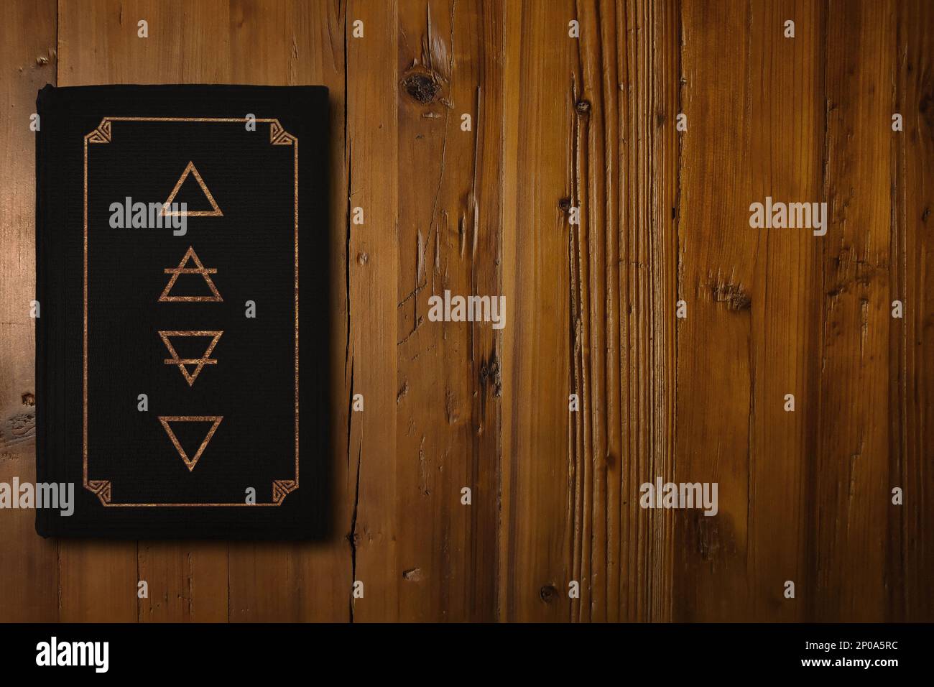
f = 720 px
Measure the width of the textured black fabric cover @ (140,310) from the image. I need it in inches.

~5.3 in

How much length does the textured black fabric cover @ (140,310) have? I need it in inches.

~8.3 in

